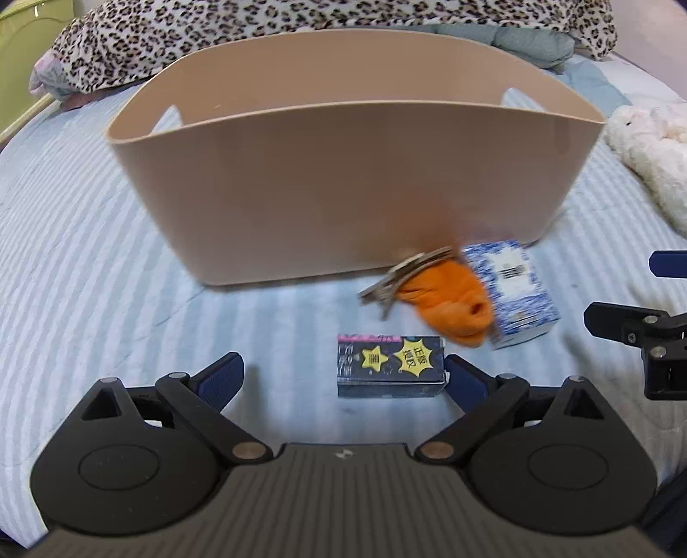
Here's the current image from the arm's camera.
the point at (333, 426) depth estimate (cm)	14.5
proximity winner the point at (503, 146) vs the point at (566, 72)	point at (503, 146)
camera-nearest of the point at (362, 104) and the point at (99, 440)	point at (99, 440)
